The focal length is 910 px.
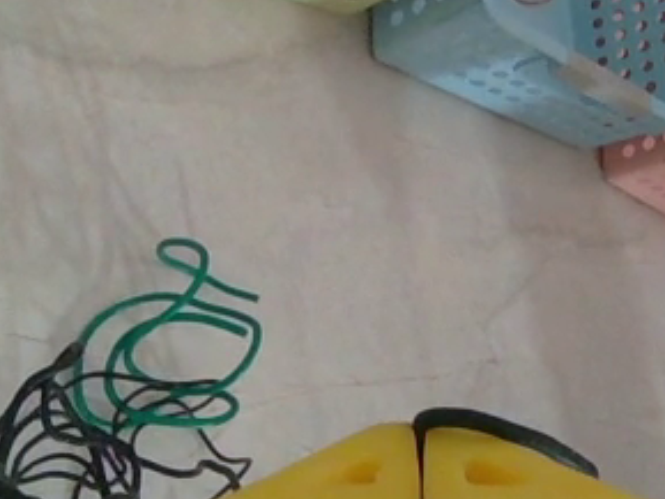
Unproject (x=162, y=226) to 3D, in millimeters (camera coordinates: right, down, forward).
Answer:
(-65, -10, 359)

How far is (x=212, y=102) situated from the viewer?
15.25 inches

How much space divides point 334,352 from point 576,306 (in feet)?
0.629

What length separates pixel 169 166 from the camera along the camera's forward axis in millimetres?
367

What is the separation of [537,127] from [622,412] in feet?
0.579

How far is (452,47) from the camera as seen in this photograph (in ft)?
1.425

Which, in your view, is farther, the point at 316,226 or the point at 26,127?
the point at 316,226

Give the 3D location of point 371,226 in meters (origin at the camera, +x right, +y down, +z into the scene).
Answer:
(0.019, -0.012, 0.435)

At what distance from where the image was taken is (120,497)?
1.067ft

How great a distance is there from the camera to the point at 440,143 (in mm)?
482

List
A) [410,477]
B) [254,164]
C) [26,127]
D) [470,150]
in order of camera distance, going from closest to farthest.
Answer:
1. [410,477]
2. [26,127]
3. [254,164]
4. [470,150]

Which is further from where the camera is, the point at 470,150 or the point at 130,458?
the point at 470,150

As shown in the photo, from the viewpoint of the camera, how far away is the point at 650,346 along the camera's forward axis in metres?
0.577

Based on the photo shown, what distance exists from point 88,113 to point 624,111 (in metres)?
0.284

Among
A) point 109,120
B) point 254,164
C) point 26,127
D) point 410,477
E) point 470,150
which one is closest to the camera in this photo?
point 410,477

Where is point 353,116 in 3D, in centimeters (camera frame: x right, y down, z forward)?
(1.1, -6.6, 44.2)

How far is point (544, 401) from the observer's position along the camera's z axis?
49.1 cm

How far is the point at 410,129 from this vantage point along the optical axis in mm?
468

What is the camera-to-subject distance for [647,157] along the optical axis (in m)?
0.553

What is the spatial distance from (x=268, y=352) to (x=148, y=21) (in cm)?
14.5

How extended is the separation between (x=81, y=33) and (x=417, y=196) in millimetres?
187

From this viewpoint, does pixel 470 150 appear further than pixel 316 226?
Yes

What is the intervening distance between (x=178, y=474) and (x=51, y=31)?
171mm
